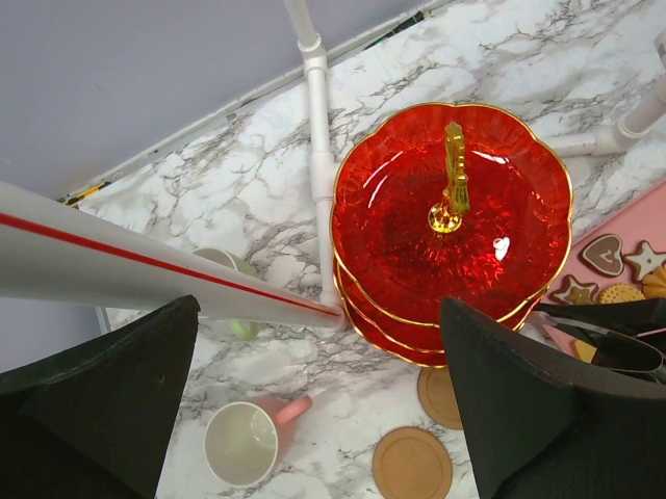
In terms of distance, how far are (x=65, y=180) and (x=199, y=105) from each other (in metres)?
0.248

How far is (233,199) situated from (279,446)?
1.107 feet

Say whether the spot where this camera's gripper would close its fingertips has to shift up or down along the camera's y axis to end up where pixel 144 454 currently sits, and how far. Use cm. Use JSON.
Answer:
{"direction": "down", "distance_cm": 3.5}

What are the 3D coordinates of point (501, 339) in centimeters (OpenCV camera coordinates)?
(4.1, 2.1, 10.0)

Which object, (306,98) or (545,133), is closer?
(545,133)

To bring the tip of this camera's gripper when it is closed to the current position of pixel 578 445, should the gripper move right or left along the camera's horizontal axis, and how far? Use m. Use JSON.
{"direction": "right", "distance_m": 0.046}

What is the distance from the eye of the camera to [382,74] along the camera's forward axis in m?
0.580

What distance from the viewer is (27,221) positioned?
0.089m

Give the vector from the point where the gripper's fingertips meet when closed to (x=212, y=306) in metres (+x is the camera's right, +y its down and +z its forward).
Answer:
(-0.047, 0.004, 0.027)

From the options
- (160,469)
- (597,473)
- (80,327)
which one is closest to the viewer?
(597,473)

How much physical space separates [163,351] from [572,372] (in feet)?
0.347

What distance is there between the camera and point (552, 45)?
54.0 centimetres

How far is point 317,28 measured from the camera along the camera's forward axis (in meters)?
0.565

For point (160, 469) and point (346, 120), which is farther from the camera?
point (346, 120)

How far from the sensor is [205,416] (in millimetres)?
528

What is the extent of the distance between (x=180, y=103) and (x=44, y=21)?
19.0cm

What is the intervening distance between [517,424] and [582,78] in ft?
1.909

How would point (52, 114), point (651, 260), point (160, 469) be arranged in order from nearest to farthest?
point (160, 469) → point (651, 260) → point (52, 114)

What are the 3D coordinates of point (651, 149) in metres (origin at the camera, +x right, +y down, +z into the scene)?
(0.382, -0.128, 0.488)

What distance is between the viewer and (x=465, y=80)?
0.553 meters

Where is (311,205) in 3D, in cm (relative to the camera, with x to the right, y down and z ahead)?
(-3.4, -6.7, 55.9)

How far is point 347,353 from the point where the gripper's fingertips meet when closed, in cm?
37.6

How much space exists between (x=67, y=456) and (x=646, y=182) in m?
0.599

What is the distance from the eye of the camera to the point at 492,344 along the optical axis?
0.100m

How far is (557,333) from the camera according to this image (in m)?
0.463

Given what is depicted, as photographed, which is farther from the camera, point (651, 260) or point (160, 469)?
point (651, 260)

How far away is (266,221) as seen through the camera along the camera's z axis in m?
0.568
